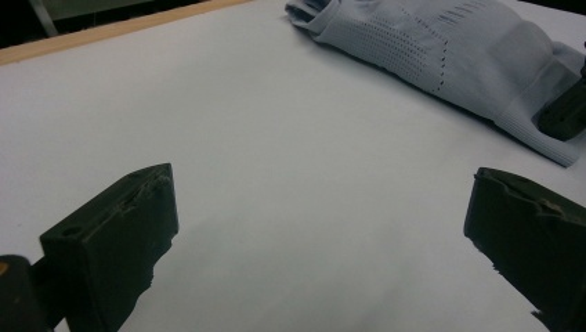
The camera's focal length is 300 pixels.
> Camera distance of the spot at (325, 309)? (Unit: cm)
13.4 centimeters
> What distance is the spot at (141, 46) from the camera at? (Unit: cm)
31.2 centimeters
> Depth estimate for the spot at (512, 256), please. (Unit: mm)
74 millimeters
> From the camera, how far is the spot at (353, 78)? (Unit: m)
0.277 meters
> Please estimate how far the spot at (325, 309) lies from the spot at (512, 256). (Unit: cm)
8.3 centimeters
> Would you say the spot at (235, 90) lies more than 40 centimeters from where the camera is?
nope
